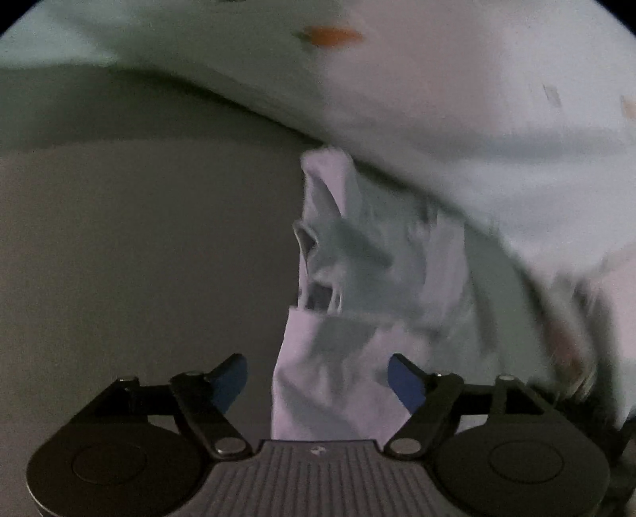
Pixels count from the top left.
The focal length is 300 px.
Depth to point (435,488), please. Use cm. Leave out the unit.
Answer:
4.4
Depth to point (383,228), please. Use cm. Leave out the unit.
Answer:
35.9
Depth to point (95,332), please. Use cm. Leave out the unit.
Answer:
16.7
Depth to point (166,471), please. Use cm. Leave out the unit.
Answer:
4.6
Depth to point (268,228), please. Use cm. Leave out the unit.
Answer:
29.0
